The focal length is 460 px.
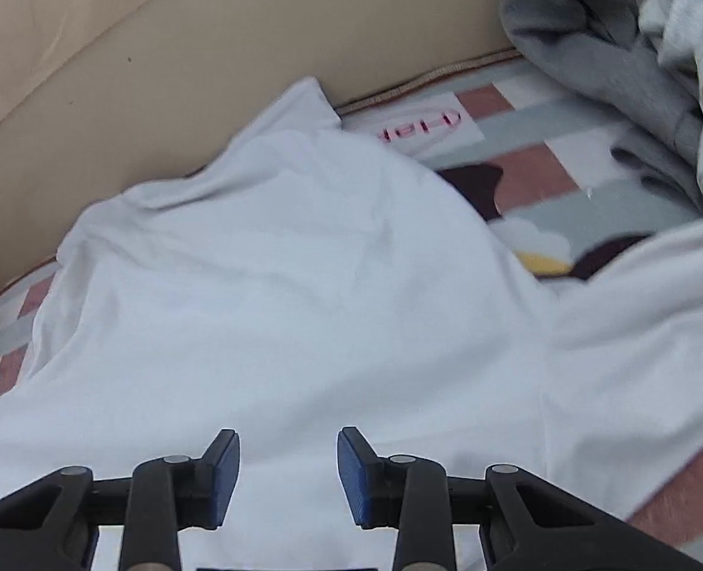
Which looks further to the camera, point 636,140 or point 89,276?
point 89,276

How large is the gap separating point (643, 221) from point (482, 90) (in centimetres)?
23.2

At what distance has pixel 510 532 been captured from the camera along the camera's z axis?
2.60 inches

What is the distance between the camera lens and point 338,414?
256 mm

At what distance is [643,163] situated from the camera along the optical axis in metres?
0.302

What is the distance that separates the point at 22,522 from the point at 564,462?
0.217 meters

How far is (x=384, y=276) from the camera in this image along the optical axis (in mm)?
306

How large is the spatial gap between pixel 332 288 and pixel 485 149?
0.618 feet

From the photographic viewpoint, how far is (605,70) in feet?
1.064

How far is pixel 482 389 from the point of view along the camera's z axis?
0.242 metres

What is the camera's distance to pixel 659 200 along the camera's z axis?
28.1cm

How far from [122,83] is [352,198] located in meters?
0.321

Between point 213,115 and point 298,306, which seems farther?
point 213,115

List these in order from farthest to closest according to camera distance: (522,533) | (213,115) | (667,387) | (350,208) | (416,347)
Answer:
(213,115) > (350,208) > (416,347) > (667,387) > (522,533)

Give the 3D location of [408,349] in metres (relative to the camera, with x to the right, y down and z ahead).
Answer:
(0.033, 0.036, 0.267)

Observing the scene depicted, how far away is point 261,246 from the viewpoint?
378mm

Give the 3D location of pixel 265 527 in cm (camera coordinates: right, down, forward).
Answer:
(-4.2, 12.6, 21.5)
